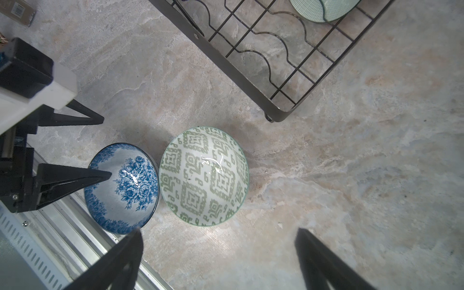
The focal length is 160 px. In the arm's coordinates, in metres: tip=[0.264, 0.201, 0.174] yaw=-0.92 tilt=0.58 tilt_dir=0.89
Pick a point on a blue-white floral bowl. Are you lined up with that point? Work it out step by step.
Blue-white floral bowl: pixel (121, 200)
Where the gripper would land: (233, 193)
Offset right in the image ~ -0.183 m
Offset up in the image ~ -0.018 m
Image right, in the arm's axes = (cos(yaw), sin(yaw)) = (cos(-0.92), sin(-0.92)) = (0.606, -0.796)
Image up, in the arm's axes = (-sin(yaw), cos(yaw)) = (0.796, 0.606)
Move = offset right * image right + offset up * image up = -0.183 * (0.606, -0.796) + (-0.018) * (0.796, 0.606) = (-0.125, 0.135) m
New position = tip + move = (0.264, 0.201) + (-0.125, 0.135) = (0.139, 0.336) m
Length of the move = sqrt((-0.125)**2 + 0.135**2) = 0.184 m
Lined up (within 0.02 m)? 0.184 >= 0.02, so no
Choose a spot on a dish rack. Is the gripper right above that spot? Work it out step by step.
Dish rack: pixel (276, 52)
Where the gripper would land: (233, 193)
Offset right in the image ~ 0.068 m
Offset up in the image ~ 0.201 m
Image right, in the arm's axes = (cos(yaw), sin(yaw)) = (cos(-0.92), sin(-0.92)) = (0.606, -0.796)
Image up, in the arm's axes = (-sin(yaw), cos(yaw)) = (0.796, 0.606)
Move = offset right * image right + offset up * image up = 0.068 * (0.606, -0.796) + 0.201 * (0.796, 0.606) = (0.201, 0.068) m
New position = tip + move = (0.264, 0.201) + (0.201, 0.068) = (0.465, 0.269) m
Length of the move = sqrt(0.201**2 + 0.068**2) = 0.212 m
Lined up (within 0.02 m)? 0.212 >= 0.02, so no
